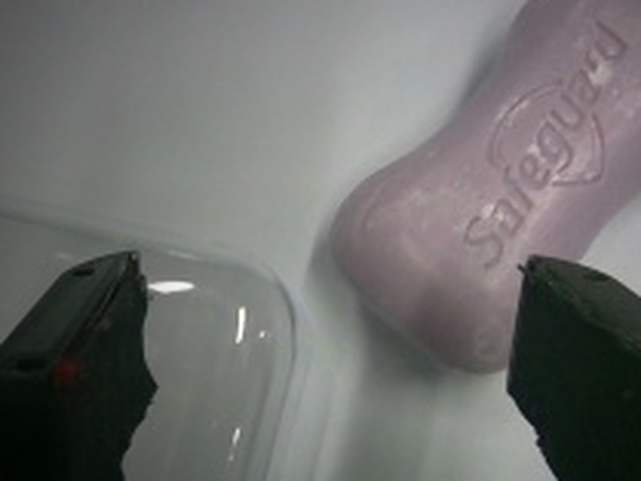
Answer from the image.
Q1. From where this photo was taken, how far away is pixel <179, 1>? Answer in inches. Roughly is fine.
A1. 8

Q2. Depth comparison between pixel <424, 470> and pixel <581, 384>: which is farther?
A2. pixel <424, 470>

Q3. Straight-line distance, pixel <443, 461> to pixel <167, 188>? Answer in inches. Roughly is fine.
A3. 4

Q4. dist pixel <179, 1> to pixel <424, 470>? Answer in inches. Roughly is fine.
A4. 6

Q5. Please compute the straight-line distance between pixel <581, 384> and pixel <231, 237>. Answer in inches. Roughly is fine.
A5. 4

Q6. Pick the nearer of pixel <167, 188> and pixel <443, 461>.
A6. pixel <443, 461>

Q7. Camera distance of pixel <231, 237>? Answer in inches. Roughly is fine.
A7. 7

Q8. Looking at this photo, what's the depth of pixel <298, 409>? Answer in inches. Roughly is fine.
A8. 6

